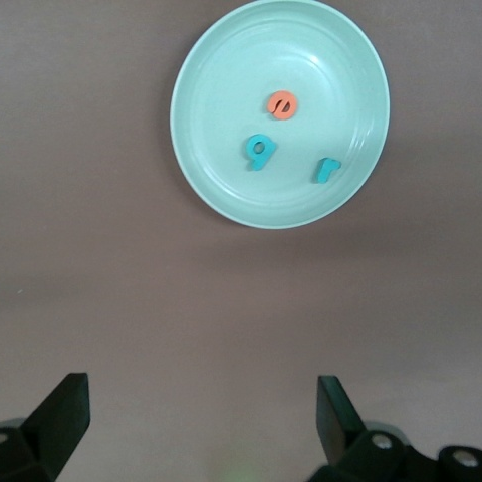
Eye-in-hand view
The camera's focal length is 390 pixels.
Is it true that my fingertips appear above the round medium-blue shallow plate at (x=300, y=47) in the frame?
No.
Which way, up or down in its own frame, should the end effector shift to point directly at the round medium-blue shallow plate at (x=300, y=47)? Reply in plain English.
The gripper should go up.
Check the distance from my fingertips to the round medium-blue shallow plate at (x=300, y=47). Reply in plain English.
Looks like 30.1 cm.
